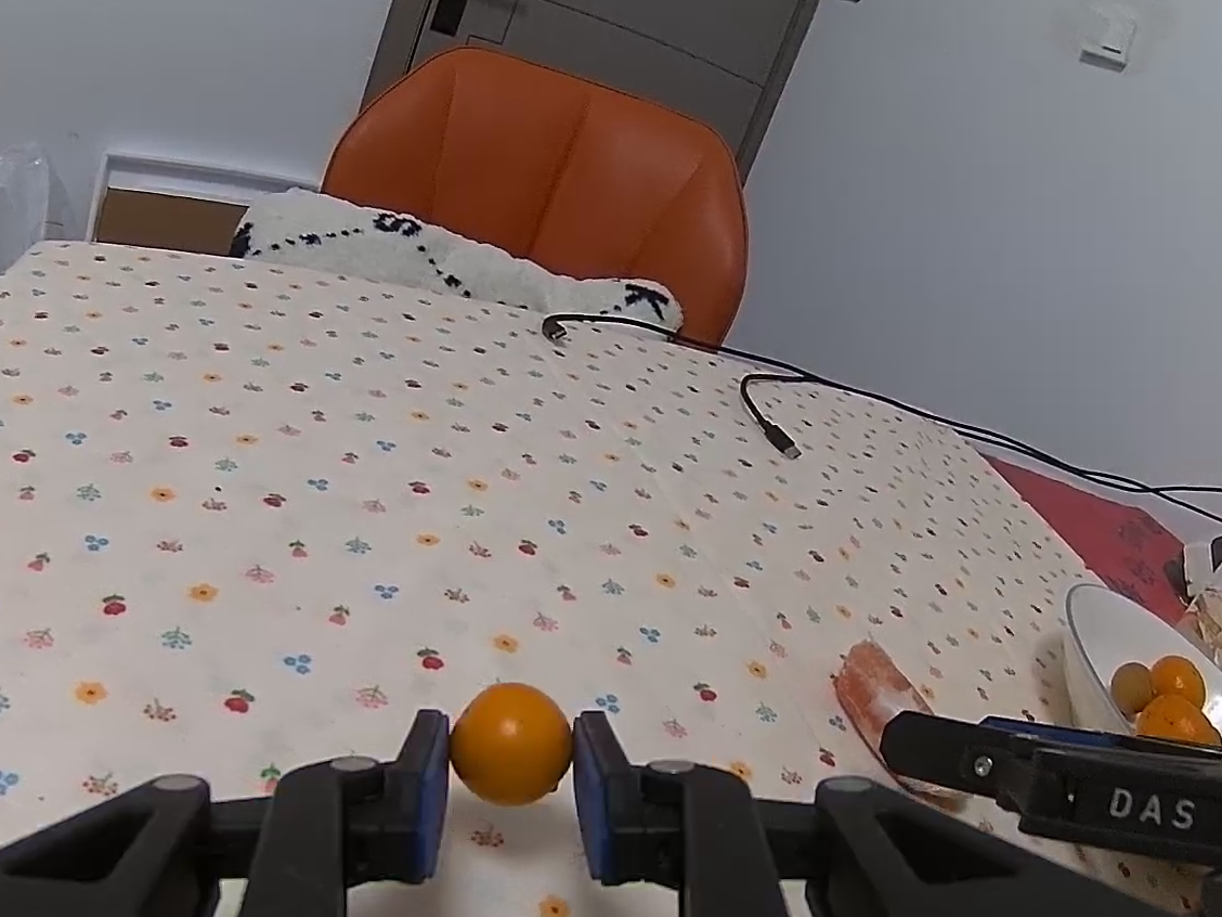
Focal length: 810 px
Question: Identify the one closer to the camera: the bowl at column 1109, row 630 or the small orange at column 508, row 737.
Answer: The small orange.

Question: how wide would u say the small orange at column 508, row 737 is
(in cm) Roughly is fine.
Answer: 2 cm

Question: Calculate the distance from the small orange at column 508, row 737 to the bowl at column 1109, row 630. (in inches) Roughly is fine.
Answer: ~15 in

